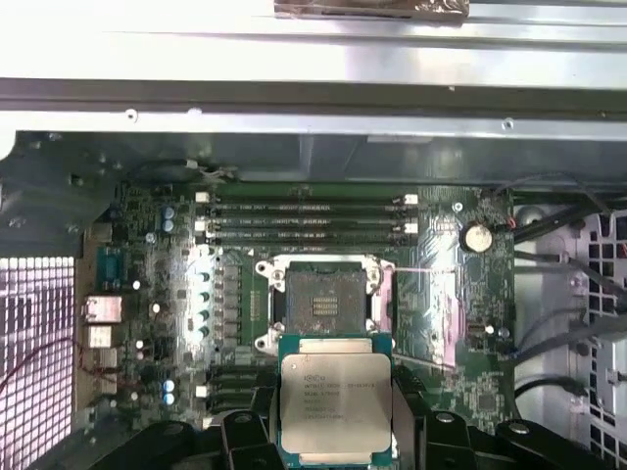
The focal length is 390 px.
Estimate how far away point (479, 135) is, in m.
0.144
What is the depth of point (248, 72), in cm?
31.4
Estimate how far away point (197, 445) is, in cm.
10.0
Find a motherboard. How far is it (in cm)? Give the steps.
Location: (212, 269)
Edges: (85, 304), (512, 307)
Size in pixels = √((512 - 85)² + (307 - 304)²) = 427 px
Real size ≈ 30.3 cm
Distance = focal length · real size / size in pixels = 390 · 30.3 / 427 = 27.7 cm
